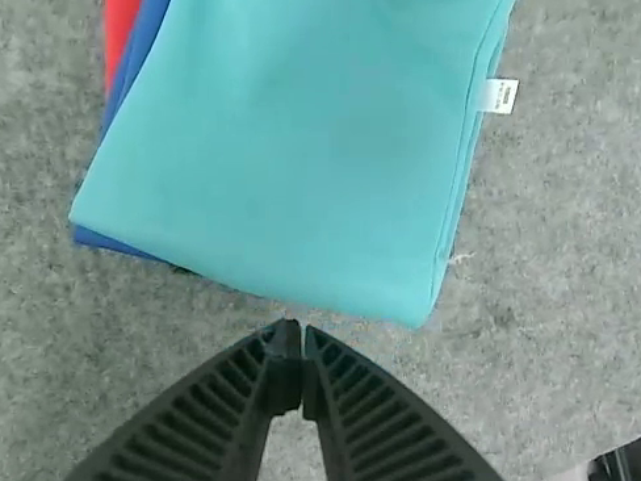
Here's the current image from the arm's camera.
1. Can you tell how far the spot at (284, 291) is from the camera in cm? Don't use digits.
twenty-two centimetres
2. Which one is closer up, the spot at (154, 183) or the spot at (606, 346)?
the spot at (154, 183)
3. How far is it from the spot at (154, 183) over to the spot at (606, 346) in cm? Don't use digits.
twenty-eight centimetres
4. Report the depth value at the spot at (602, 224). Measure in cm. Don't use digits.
thirty-five centimetres
